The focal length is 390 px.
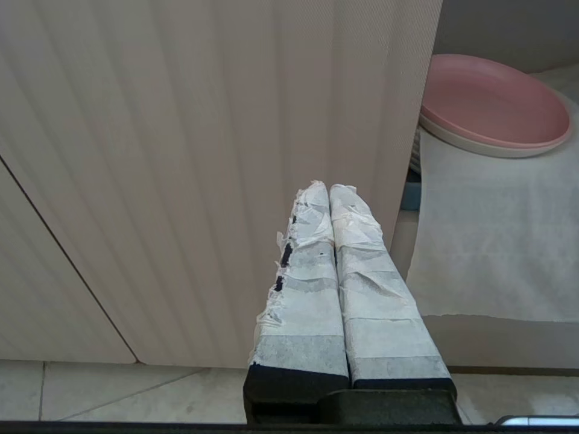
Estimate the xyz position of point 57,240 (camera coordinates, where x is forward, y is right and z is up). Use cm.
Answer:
(46.4, -27.3, -2.7)

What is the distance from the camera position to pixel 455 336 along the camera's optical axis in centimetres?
58.6

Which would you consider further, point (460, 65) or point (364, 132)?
point (460, 65)

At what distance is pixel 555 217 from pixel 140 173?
1.441ft

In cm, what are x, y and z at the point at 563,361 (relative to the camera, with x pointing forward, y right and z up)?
(63.3, 45.3, -24.0)

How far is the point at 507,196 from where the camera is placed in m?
0.417

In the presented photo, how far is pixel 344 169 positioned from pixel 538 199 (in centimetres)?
22.4

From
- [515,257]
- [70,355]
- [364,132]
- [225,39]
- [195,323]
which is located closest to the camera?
[225,39]

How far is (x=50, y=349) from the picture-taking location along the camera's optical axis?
0.664 metres

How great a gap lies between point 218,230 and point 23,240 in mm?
240

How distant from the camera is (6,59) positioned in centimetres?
31.1

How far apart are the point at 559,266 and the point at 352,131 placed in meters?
0.324

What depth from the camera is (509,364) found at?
0.646 meters

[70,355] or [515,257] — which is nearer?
[515,257]

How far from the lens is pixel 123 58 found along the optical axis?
304 millimetres

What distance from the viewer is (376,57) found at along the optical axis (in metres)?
0.294

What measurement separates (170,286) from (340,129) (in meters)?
0.308

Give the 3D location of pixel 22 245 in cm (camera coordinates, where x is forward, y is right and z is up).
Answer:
(47.2, -32.0, -3.4)

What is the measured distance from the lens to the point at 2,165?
0.386 meters

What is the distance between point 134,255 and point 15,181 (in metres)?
0.143

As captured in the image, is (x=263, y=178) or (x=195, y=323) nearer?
(x=263, y=178)

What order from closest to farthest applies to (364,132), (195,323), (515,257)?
(364,132) < (515,257) < (195,323)

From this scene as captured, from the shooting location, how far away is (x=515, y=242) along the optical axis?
1.455 feet
